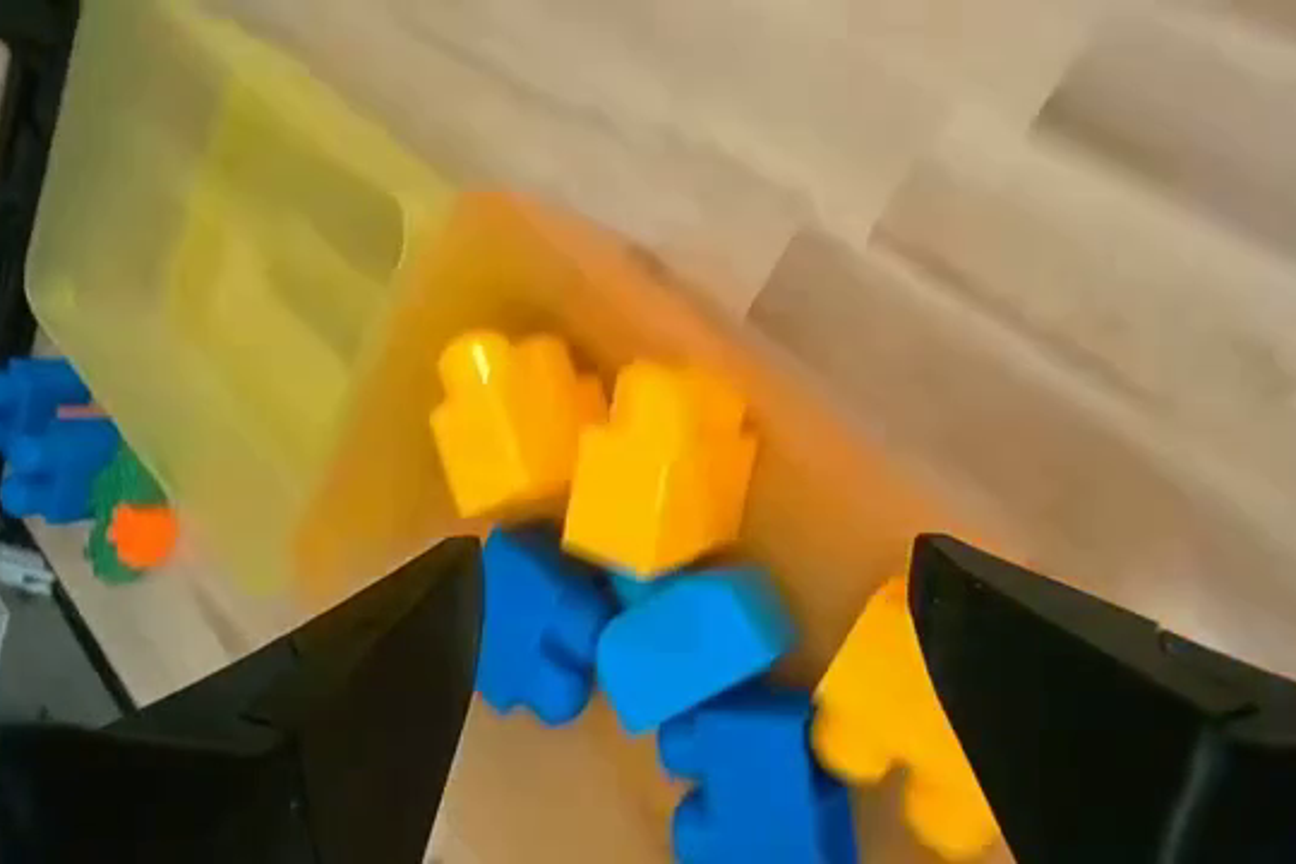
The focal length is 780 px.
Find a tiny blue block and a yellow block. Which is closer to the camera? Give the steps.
Tiny blue block: at (694, 639), depth ≈ 24.5 cm
Yellow block: at (661, 466), depth ≈ 21.6 cm
Compare the depths: 21.6 < 24.5
Answer: yellow block
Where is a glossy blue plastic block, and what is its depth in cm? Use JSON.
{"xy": [22, 392], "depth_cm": 49.2}
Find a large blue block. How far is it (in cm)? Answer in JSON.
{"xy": [764, 812], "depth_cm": 24.1}
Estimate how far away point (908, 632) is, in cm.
21.5
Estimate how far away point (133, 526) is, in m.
0.468
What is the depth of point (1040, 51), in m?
0.219
